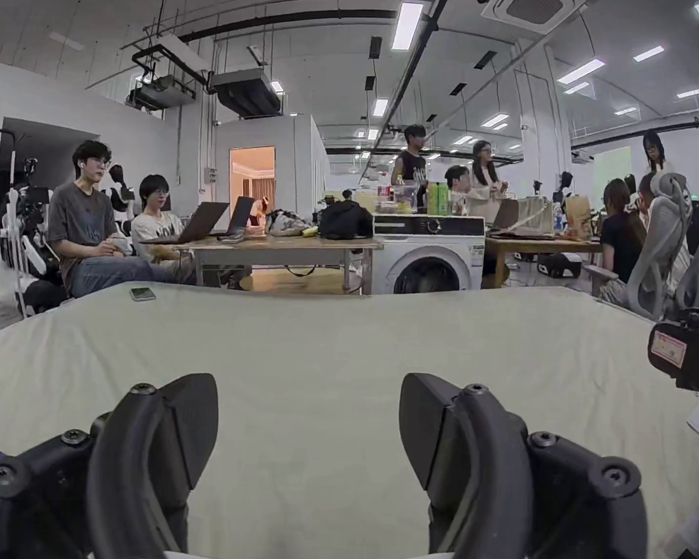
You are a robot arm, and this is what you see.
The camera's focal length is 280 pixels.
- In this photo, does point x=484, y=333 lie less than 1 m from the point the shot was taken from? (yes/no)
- Yes
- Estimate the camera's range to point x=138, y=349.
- Around 45.5 cm
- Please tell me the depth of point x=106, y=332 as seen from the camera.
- Around 48.8 cm
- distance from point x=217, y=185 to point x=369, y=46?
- Around 516.8 cm
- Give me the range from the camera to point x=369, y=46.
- Around 523.9 cm
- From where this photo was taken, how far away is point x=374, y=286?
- Around 133.7 cm
